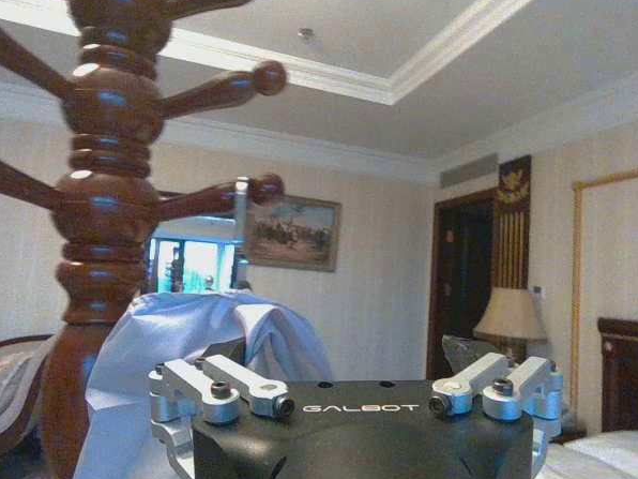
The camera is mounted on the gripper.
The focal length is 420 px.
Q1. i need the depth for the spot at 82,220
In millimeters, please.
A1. 345

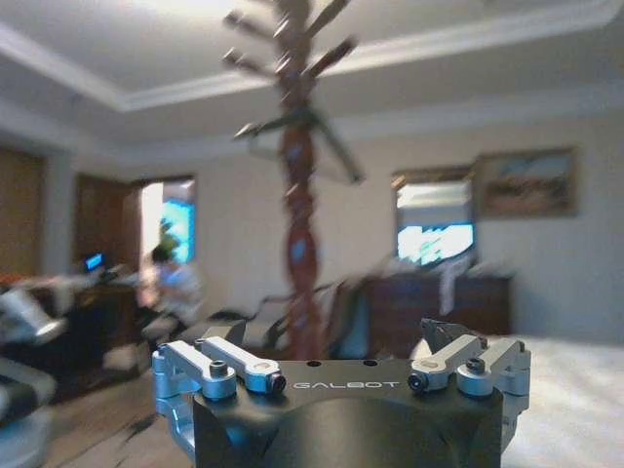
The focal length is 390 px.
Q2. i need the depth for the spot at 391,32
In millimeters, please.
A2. 2754

